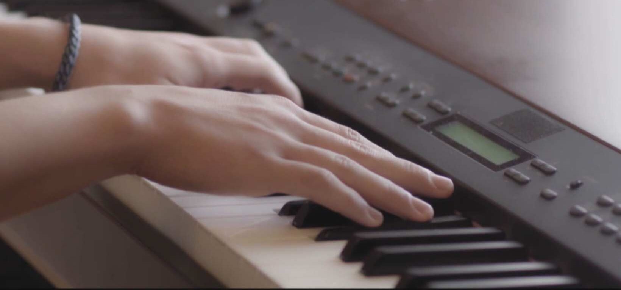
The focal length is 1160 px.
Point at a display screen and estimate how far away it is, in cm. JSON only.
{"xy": [478, 142], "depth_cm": 68.0}
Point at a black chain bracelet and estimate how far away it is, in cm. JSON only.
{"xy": [68, 54], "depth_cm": 76.9}
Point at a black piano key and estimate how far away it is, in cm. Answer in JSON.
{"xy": [414, 237], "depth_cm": 61.0}
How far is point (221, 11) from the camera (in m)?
0.878
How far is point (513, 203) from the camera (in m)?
0.628
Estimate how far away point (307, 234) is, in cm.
63.0
